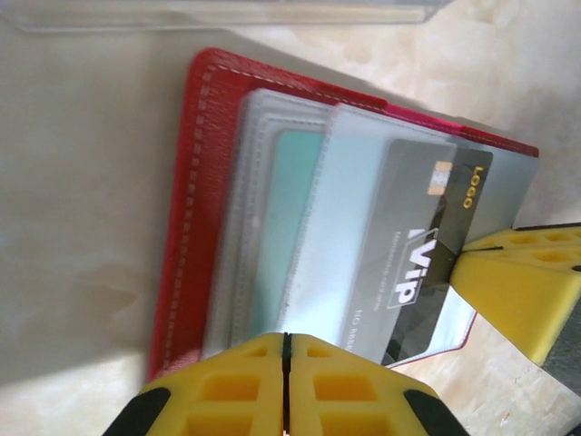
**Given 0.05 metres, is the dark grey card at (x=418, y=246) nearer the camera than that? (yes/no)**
No

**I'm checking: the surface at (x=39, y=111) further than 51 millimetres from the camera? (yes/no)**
Yes

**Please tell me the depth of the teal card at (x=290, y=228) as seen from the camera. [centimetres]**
Approx. 9.6 centimetres

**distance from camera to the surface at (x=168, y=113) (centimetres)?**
Approx. 7.9 centimetres

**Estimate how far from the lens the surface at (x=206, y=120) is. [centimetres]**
Approx. 7.8 centimetres

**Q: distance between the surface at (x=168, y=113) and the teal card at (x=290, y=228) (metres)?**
Approx. 0.041 metres

